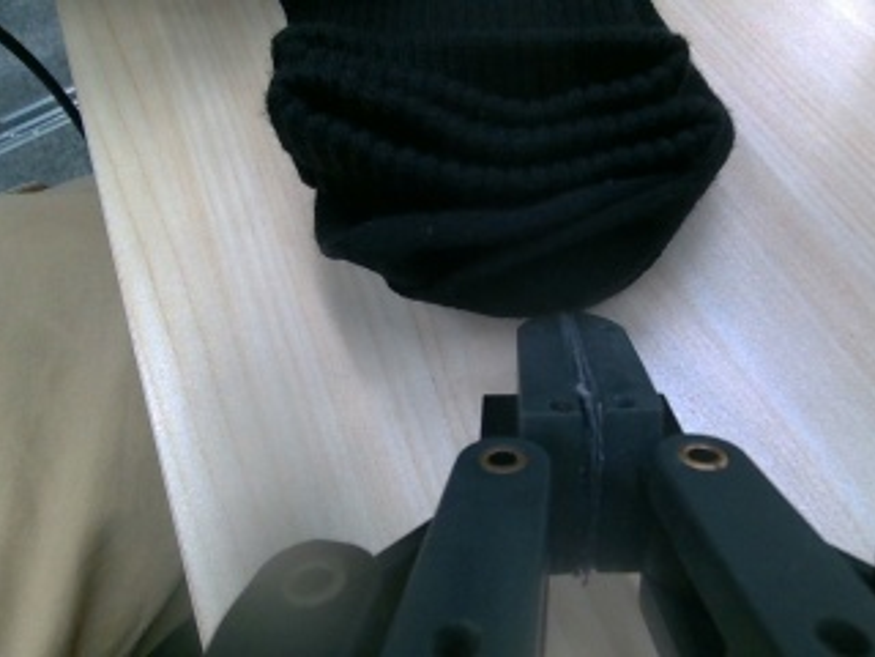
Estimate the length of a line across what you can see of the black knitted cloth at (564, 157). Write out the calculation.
Actual size ≈ 7.5 cm
Edges: (293, 157), (725, 157)
Size in pixels = 725 - 293 = 432 px
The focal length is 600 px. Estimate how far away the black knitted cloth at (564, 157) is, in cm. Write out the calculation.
Distance = focal length · actual size / size in pixels = 600 · 7.5 / 432 = 10.4 cm
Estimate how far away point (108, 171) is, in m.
0.152
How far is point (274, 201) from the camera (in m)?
0.142
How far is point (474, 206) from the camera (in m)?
0.113
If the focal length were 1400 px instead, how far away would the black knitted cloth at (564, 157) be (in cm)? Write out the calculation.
Distance = focal length · actual size / size in pixels = 1400 · 7.5 / 432 = 24.3 cm
